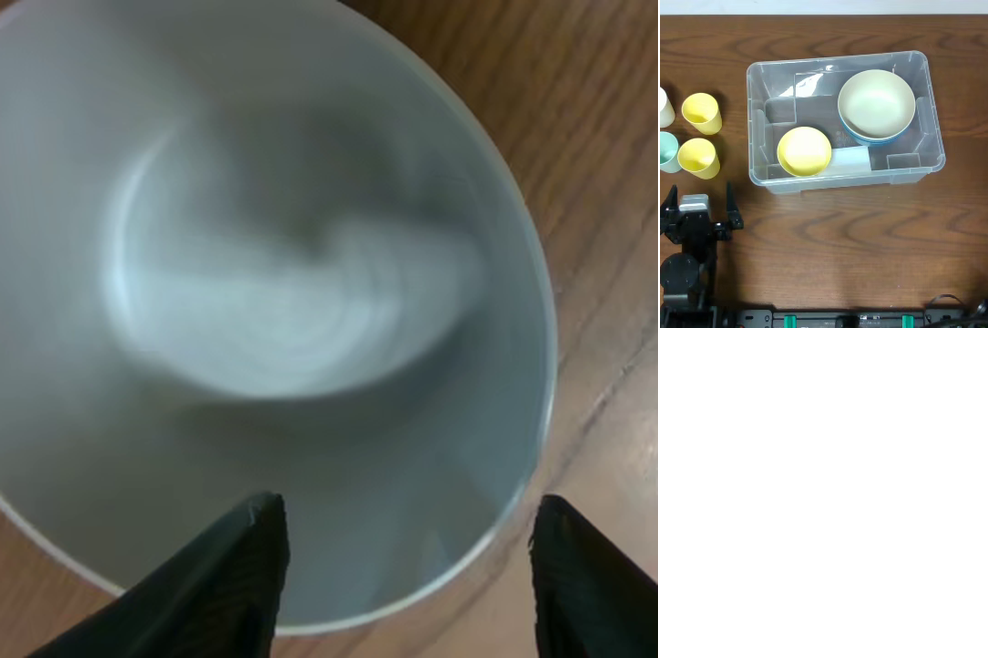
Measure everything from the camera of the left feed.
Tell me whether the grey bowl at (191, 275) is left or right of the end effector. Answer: Relative to my fingers, the grey bowl at (191, 275) is on my left.
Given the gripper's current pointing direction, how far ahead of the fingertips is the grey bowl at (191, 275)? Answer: The forward distance from the fingertips along the approach axis to the grey bowl at (191, 275) is 6.6 centimeters.
